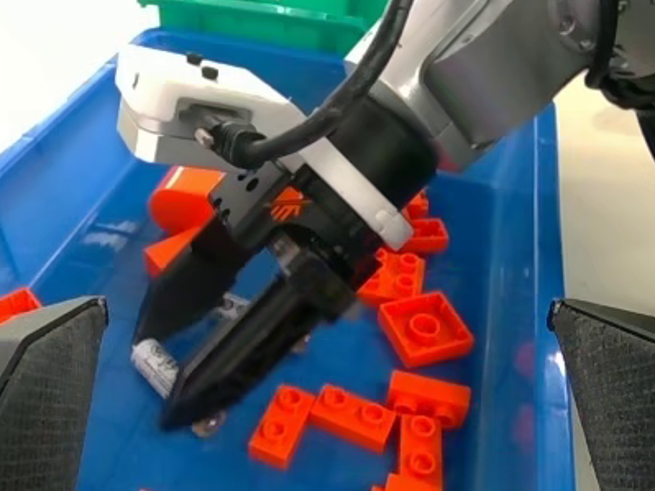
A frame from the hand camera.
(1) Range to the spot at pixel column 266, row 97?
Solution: 19.6 centimetres
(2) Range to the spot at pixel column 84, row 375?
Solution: 8.6 centimetres
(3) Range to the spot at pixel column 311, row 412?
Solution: 23.9 centimetres
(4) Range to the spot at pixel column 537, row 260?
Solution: 24.9 centimetres
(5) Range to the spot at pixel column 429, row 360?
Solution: 26.3 centimetres
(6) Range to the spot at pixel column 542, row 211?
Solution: 27.4 centimetres
